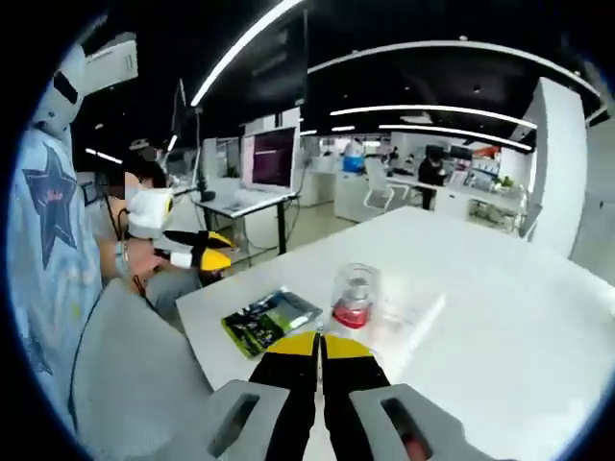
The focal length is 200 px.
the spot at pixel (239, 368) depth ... 0.239 m
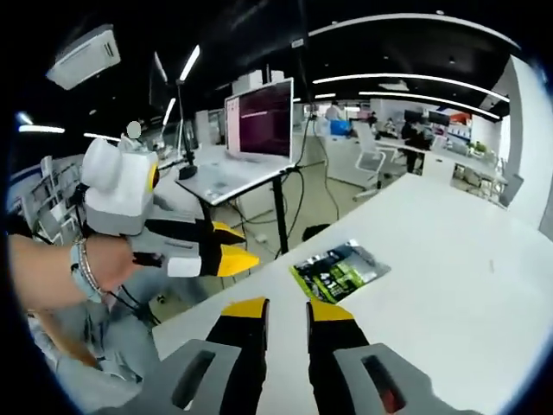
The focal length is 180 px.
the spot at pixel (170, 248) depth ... 0.132 m
